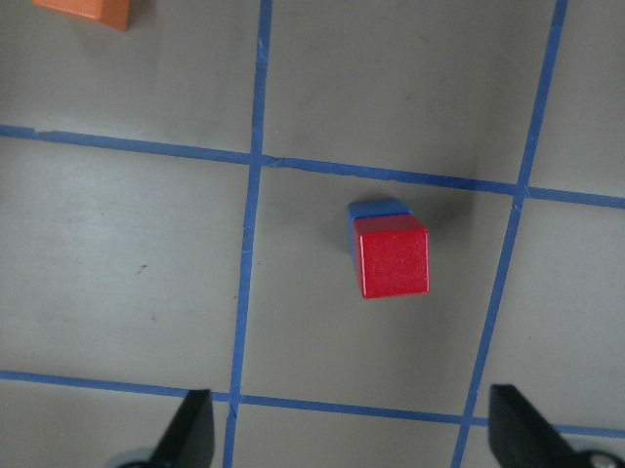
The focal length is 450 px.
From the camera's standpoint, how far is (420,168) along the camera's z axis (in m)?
0.401

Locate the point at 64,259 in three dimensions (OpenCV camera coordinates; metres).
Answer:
(-0.230, 0.024, 0.418)

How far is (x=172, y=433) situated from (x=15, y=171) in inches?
14.76

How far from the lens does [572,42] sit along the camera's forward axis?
37.5 cm

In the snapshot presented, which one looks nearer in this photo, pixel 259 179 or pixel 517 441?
pixel 517 441

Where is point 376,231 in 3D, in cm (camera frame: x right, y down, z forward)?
(4.4, -0.2, 32.3)

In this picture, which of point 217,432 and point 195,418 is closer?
point 195,418

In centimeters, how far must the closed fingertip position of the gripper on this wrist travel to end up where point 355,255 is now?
20.9

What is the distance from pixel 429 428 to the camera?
0.468m

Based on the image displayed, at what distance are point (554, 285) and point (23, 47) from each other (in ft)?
1.680

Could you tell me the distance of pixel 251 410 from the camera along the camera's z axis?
0.460 m

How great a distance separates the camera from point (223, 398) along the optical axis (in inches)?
17.95

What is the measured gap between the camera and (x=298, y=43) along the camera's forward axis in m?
0.374

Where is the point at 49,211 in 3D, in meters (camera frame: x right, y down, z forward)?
(-0.238, -0.021, 0.407)

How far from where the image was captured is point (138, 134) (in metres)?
0.391

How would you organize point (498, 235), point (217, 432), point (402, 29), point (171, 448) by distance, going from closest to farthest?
point (171, 448) < point (402, 29) < point (498, 235) < point (217, 432)

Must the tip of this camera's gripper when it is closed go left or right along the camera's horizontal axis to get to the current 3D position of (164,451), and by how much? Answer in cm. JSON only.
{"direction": "left", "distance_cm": 4.9}

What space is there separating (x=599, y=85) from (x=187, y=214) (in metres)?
0.374

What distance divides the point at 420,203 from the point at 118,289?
0.290 meters

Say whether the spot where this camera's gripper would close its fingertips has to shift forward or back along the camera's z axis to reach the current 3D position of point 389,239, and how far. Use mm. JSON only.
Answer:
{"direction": "forward", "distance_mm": 158}

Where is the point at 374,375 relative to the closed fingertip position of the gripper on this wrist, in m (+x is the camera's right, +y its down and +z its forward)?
(0.048, 0.084, 0.292)

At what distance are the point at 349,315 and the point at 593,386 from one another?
10.29 inches

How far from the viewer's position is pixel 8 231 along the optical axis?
16.18 inches

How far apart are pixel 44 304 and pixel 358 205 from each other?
1.018ft

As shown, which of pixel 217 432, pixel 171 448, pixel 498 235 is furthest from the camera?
pixel 217 432

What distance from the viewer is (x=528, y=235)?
417 millimetres

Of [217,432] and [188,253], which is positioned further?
[217,432]
